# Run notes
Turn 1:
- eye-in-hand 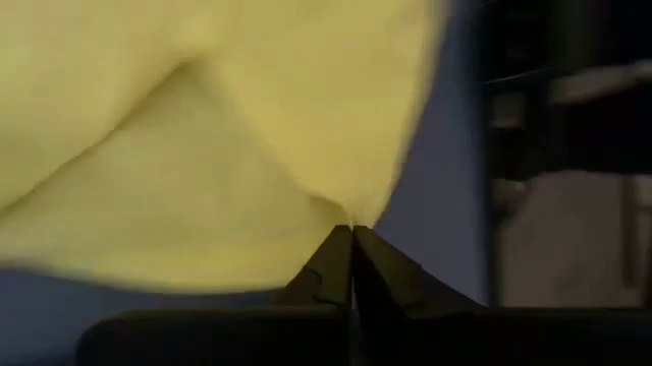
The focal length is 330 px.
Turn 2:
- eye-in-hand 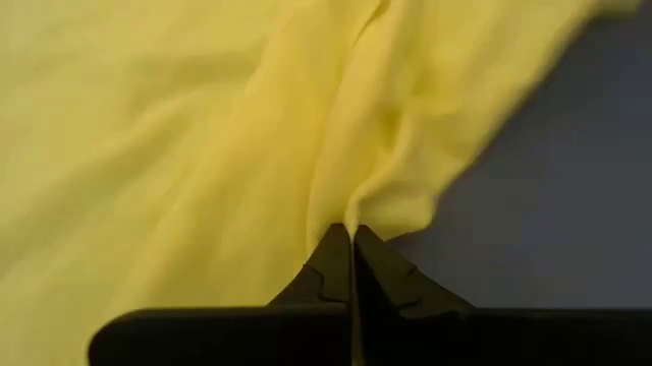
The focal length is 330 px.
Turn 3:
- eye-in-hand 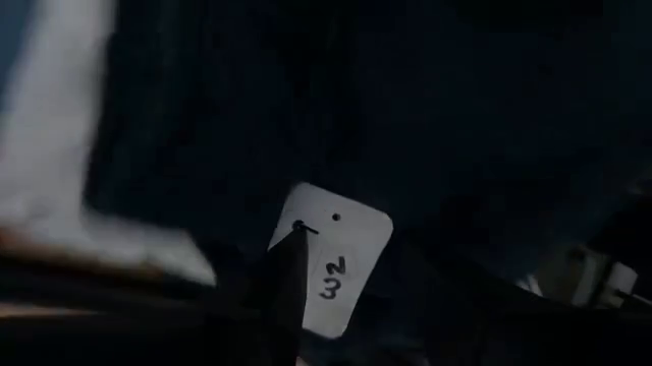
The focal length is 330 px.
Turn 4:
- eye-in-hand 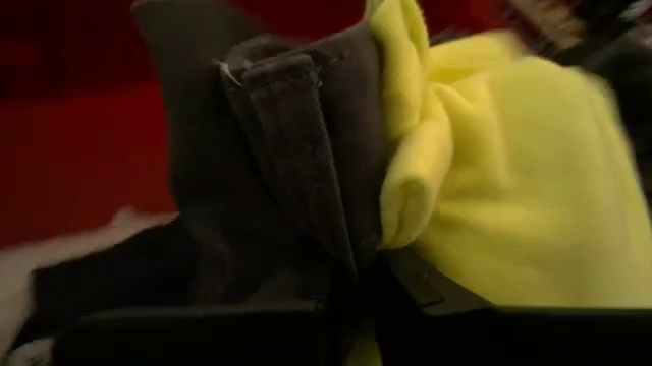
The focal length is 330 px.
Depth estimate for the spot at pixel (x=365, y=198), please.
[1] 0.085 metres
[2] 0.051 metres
1
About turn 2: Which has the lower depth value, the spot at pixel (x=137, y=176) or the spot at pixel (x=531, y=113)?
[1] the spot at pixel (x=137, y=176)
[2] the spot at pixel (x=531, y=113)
1
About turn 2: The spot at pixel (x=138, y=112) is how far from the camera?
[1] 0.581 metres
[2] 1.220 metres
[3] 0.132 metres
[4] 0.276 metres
3
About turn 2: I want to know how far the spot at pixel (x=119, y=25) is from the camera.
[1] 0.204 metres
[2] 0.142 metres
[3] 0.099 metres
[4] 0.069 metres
2
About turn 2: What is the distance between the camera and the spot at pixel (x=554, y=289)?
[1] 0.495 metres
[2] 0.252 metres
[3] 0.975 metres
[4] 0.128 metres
4
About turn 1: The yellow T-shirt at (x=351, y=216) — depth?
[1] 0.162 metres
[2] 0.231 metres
1
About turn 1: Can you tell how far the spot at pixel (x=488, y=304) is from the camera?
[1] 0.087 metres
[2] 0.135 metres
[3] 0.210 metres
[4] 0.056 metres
3
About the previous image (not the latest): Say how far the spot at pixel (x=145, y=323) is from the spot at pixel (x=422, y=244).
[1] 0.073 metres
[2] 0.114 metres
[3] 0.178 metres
1
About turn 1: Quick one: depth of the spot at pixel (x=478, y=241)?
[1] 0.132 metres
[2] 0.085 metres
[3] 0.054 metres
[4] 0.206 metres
4
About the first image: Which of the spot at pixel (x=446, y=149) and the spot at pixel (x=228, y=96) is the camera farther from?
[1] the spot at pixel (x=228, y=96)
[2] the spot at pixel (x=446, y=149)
2
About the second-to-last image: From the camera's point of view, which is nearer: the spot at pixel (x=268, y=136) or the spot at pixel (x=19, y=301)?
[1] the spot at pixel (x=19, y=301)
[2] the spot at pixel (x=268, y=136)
2
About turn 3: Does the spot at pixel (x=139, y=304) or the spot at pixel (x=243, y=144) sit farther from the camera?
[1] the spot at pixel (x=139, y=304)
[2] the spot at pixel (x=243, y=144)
1
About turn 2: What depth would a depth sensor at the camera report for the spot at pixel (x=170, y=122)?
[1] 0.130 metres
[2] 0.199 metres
1
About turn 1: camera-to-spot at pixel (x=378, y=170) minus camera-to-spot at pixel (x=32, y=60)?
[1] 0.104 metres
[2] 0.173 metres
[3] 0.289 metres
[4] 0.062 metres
4
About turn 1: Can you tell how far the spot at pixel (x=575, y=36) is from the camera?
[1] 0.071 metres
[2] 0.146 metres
2
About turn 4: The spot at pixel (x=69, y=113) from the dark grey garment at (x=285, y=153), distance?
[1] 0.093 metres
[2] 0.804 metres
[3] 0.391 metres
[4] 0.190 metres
3
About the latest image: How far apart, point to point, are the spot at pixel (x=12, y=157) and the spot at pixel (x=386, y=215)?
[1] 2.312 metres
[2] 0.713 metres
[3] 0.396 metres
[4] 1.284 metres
3
